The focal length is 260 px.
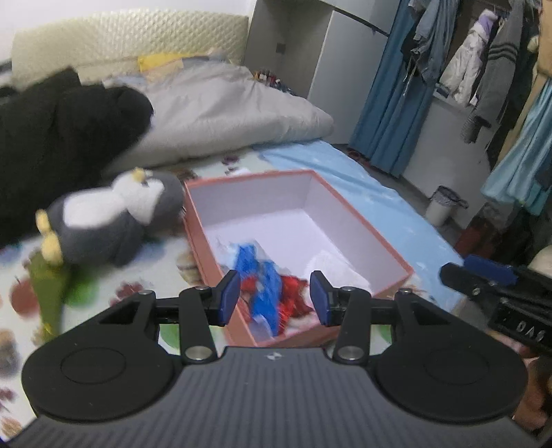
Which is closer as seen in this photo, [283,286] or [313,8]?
[283,286]

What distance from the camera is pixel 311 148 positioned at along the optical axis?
1010mm

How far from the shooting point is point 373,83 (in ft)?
6.78

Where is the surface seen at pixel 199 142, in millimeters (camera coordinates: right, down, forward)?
(-212, -204, 679)

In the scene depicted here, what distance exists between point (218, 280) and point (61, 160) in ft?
1.50

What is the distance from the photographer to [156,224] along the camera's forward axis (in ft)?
1.54

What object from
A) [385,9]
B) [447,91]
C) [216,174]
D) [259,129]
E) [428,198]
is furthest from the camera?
[428,198]

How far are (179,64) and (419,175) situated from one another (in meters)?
2.15

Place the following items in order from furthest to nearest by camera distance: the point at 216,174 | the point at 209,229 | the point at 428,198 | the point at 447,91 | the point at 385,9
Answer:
1. the point at 428,198
2. the point at 385,9
3. the point at 447,91
4. the point at 216,174
5. the point at 209,229

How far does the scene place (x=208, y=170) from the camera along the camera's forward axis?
728 mm

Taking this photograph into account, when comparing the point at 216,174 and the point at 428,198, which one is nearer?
the point at 216,174

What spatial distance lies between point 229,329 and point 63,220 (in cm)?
36.8

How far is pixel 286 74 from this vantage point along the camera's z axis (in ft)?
6.47

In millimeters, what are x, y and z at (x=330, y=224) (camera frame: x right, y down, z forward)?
(126, 20, 585)

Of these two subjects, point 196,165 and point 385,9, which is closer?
point 196,165

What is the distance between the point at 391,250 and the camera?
436mm

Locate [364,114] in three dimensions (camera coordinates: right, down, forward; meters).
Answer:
(0.858, -0.977, 2.249)

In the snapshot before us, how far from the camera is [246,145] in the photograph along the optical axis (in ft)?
2.75

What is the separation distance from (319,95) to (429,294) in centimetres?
179.0

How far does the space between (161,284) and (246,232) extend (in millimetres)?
224

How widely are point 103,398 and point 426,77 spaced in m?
1.56

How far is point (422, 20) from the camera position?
0.89m

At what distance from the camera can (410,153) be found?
2126mm
